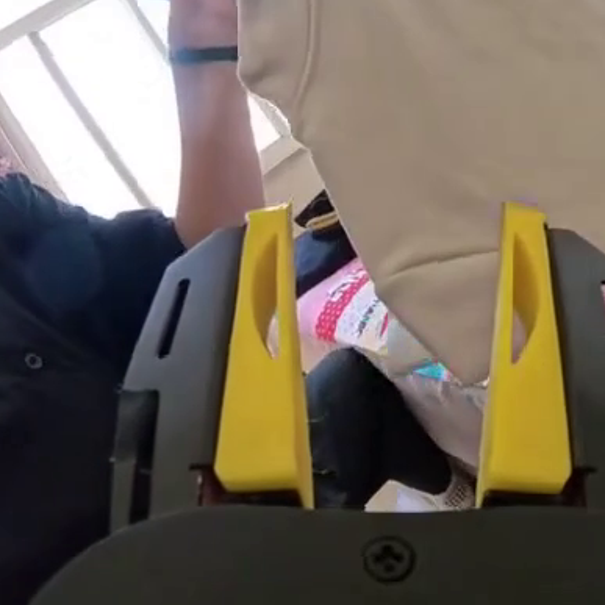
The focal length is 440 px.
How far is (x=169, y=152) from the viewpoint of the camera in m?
2.313

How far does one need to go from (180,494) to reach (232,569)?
0.72 inches

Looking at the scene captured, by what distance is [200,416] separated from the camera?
7.6 cm

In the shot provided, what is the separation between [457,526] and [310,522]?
1.9cm

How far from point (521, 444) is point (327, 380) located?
789 millimetres

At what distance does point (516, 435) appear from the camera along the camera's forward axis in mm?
64

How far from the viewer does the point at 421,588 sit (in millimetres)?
47

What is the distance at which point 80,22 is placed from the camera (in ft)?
6.773

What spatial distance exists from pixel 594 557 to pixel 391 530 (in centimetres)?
2.7

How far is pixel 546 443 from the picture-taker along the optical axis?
0.062 metres

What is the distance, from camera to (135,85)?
87.33 inches

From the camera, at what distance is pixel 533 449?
62 mm

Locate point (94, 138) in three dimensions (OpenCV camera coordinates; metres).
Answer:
(-1.167, -0.834, 2.160)

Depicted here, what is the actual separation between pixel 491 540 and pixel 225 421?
0.150 feet

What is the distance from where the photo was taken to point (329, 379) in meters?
0.845

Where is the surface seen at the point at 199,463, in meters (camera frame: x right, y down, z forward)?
(-0.017, 0.026, 0.070)

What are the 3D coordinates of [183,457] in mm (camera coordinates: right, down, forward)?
(-20, 26, 71)
